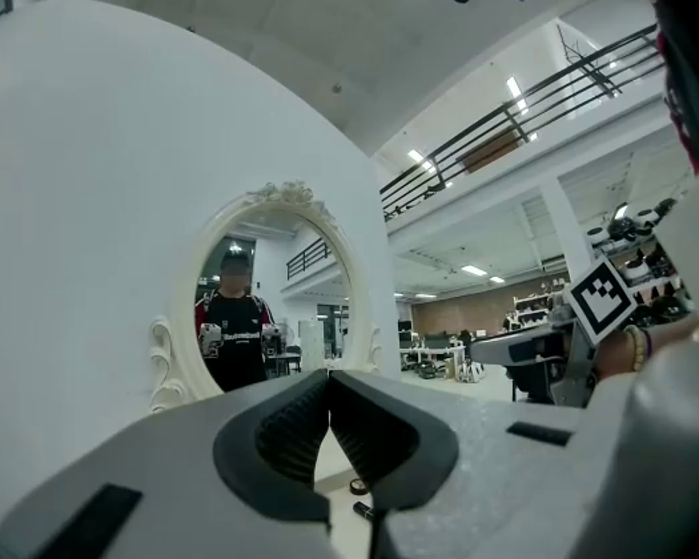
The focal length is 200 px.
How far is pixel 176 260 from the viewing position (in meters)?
0.337

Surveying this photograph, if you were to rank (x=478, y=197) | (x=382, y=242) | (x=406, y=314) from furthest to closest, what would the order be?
1. (x=406, y=314)
2. (x=478, y=197)
3. (x=382, y=242)

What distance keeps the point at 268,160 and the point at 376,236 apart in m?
0.501

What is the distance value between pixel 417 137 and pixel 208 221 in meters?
5.433

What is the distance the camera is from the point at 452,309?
19.993 feet

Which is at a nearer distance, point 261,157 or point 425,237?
point 261,157

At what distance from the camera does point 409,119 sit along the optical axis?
10.759ft

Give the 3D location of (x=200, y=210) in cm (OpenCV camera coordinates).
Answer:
(-34.9, -16.4, 38.5)

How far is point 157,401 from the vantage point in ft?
0.835

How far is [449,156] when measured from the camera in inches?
106.88

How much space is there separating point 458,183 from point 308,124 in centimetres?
233.4

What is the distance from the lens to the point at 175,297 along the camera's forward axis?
0.325 metres

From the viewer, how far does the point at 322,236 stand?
64.0 centimetres

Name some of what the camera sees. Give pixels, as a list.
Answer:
- pot (356,485)

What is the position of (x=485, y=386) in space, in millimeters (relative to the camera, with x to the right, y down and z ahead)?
(2847, 2197, 3562)

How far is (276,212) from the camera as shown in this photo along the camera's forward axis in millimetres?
542

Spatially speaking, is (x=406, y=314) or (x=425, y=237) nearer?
(x=425, y=237)

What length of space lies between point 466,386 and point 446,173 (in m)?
4.177
